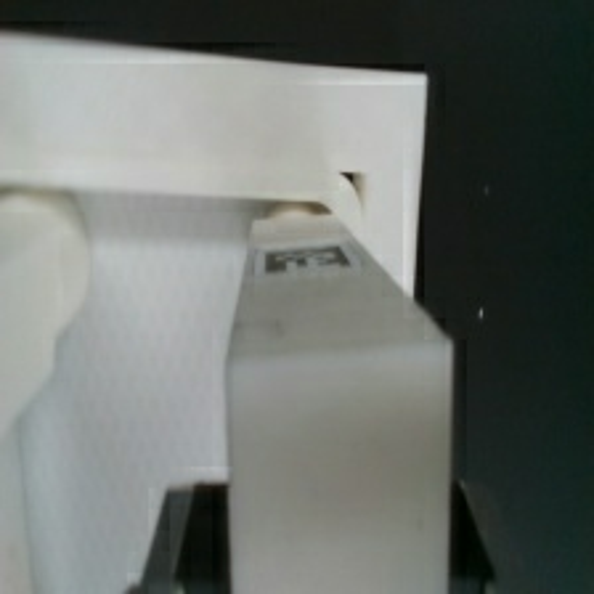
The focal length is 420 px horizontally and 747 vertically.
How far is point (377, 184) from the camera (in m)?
0.155
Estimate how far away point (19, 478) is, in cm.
19.1
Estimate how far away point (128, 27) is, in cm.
16.8
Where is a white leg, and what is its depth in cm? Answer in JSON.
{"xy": [324, 399], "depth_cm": 6.4}
